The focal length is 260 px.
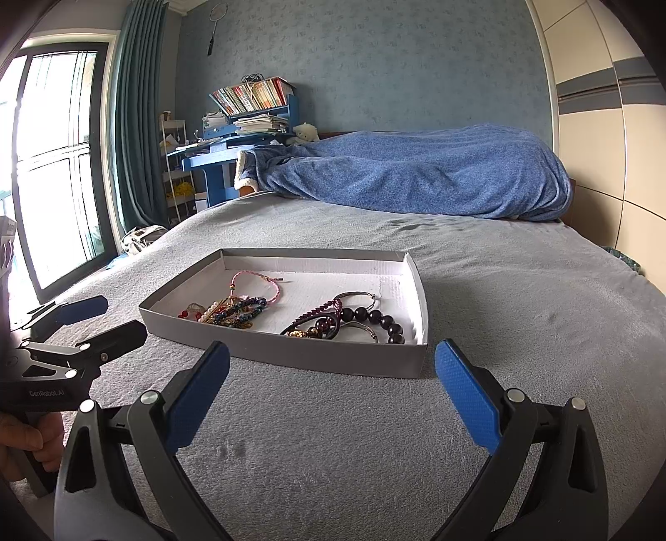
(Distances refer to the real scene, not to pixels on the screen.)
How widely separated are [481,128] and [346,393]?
1277 millimetres

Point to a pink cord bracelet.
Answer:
(254,283)

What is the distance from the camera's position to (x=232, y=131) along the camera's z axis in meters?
1.56

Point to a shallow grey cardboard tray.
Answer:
(316,358)

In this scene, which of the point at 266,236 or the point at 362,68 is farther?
the point at 362,68

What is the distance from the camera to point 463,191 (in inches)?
30.65

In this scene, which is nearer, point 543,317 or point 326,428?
point 326,428

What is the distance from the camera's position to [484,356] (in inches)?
7.66

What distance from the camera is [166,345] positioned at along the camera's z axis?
22.5 cm

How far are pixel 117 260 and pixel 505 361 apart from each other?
2.09m

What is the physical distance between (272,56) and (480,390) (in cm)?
221.1

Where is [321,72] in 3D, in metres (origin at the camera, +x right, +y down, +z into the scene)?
(-0.056, -1.421, 1.409)

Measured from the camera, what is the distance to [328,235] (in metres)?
0.54

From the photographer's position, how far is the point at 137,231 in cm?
148.4

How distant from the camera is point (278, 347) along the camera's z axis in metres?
0.19

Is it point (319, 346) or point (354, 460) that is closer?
point (354, 460)

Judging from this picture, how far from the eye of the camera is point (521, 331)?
21.6 centimetres

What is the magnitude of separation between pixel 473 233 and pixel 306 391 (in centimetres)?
56.0

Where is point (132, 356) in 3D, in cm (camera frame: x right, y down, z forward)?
(-21.1, 8.9, 20.3)
